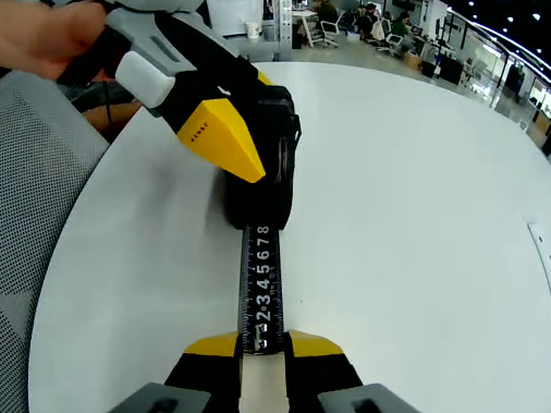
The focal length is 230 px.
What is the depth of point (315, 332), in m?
0.12
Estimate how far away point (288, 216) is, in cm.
15.5
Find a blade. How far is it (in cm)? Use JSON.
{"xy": [262, 277], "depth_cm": 13.2}
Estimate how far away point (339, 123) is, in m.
0.25
